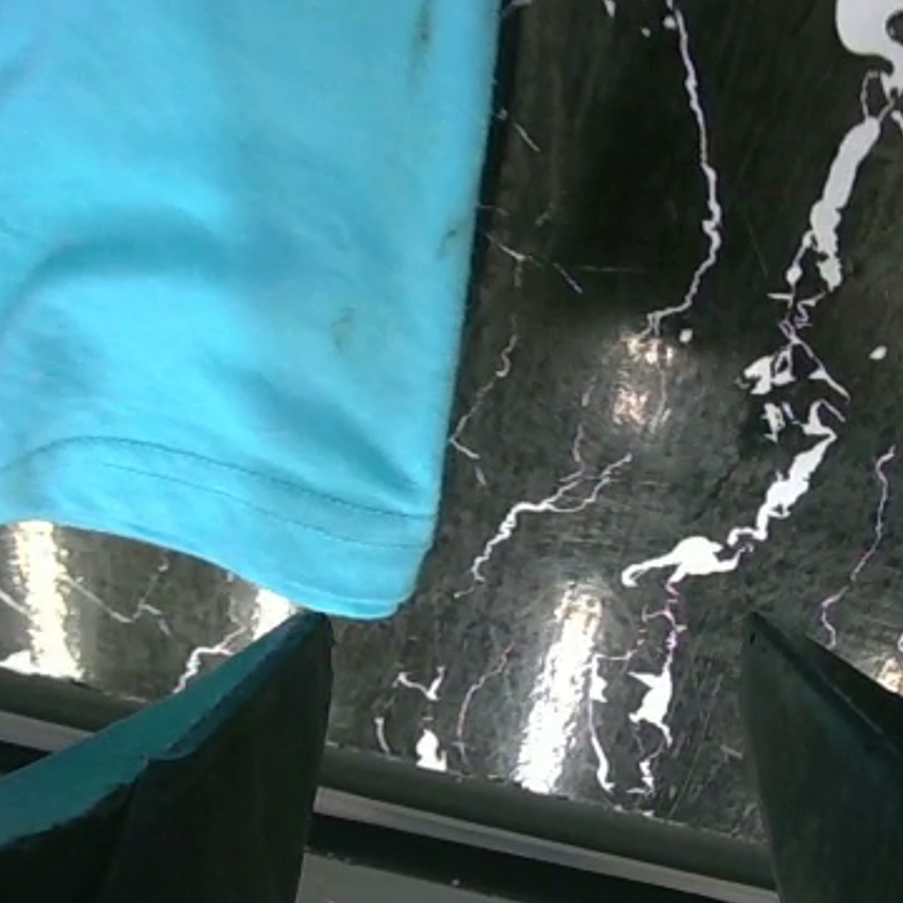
How far in front of the end effector tip, along its axis, is the long-folded turquoise t-shirt at pixel (106,181)? Give it in inches. Number only.
2.3
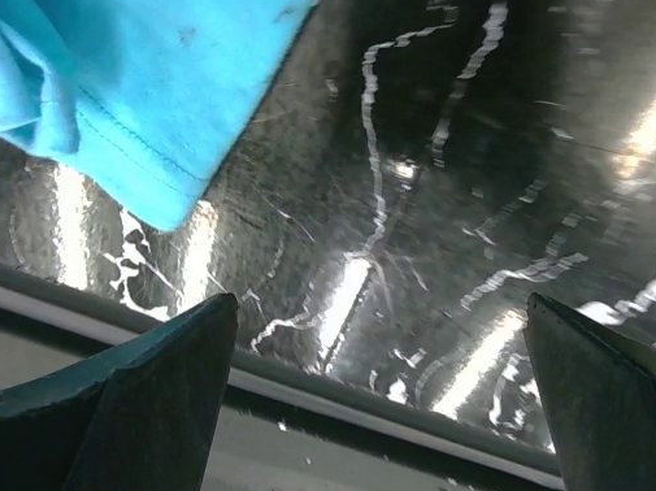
How far in front of the end effector tip, along its axis, is the long-folded turquoise t-shirt at pixel (126,46)? Give it in inches. Number only.
1.5
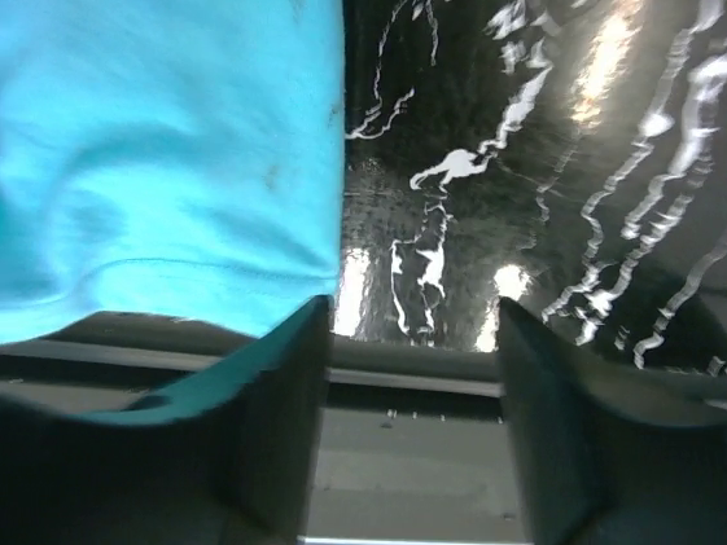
How far in front of the end effector tip, along its axis, is the long-folded turquoise t-shirt at pixel (171,56)? Give it in inches. Number only.
1.2
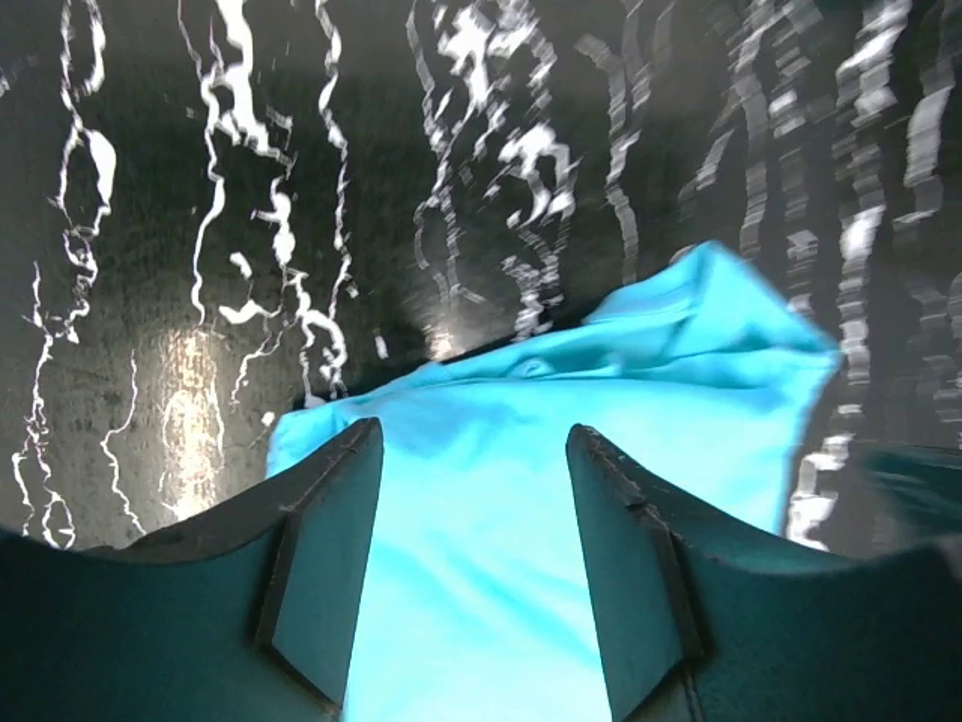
How far in front of the end effector tip, along its axis, is the long-folded turquoise t-shirt at pixel (696,369)? Give it in inches. Number only.
4.3
